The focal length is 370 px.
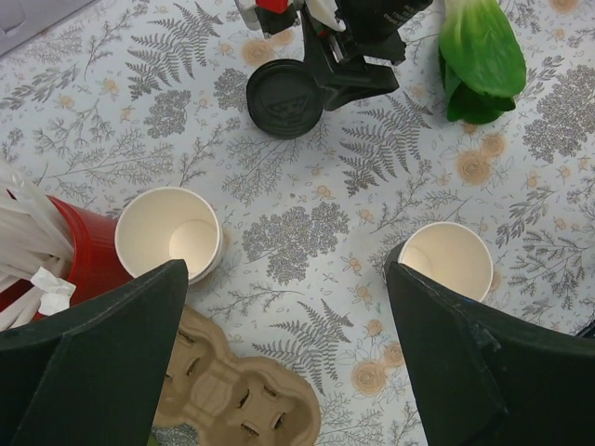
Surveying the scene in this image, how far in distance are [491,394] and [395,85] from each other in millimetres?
300

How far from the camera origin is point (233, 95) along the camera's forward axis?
465 mm

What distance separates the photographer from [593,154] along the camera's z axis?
1.537ft

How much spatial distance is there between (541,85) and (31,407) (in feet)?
1.986

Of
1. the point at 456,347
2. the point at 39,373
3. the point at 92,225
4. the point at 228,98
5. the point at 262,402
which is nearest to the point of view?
the point at 39,373

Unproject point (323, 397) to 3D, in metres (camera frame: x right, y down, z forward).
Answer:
(0.039, 0.197, 0.418)

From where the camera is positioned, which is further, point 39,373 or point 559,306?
point 559,306

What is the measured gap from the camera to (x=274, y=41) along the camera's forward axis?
1.563 ft

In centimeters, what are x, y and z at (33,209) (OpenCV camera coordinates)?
(-18.9, -1.2, 26.5)

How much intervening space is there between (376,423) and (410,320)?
357 mm

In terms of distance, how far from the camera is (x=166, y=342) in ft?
0.418

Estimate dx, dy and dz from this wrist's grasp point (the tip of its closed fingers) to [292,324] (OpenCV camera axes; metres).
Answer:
(0.004, 0.098, 0.279)

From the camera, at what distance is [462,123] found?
1.538 ft

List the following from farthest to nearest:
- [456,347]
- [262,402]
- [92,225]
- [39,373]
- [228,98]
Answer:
[228,98], [262,402], [92,225], [456,347], [39,373]

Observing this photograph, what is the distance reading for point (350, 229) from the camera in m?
0.446

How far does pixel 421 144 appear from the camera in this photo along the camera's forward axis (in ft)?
1.520

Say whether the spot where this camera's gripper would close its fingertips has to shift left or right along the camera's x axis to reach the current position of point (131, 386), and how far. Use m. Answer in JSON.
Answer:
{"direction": "left", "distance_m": 0.042}

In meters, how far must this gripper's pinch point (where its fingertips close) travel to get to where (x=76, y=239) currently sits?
0.217

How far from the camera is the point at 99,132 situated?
0.453m

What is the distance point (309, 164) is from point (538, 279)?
0.316m

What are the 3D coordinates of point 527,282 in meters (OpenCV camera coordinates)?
(0.292, 0.070, 0.443)

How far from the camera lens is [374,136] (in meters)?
0.463

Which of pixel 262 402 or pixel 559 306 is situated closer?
pixel 262 402

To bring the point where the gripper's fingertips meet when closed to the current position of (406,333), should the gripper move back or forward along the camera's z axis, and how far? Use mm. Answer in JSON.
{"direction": "back", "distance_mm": 24}

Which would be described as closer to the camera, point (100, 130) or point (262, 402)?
point (262, 402)

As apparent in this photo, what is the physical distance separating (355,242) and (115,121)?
1.101 ft

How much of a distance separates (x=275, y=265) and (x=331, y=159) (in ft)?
0.488
